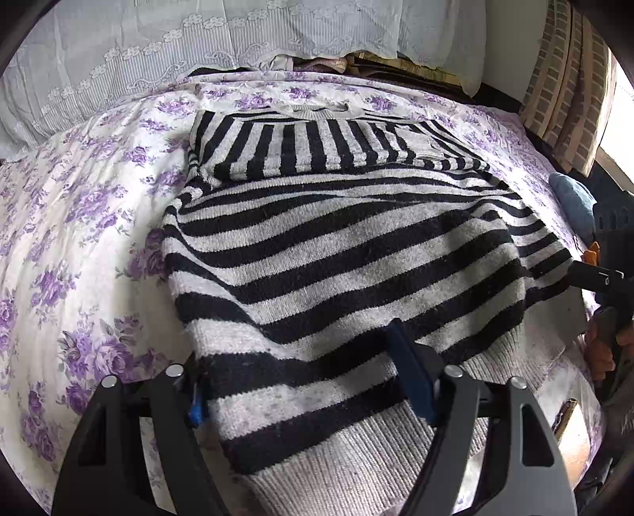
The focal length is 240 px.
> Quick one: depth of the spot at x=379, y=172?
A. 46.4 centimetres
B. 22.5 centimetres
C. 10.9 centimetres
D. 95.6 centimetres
B
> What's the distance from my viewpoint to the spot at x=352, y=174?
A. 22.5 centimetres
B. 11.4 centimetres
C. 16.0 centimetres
A
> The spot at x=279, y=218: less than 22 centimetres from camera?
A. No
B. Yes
B
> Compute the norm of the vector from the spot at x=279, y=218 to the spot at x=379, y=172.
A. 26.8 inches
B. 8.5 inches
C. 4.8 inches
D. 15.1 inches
C
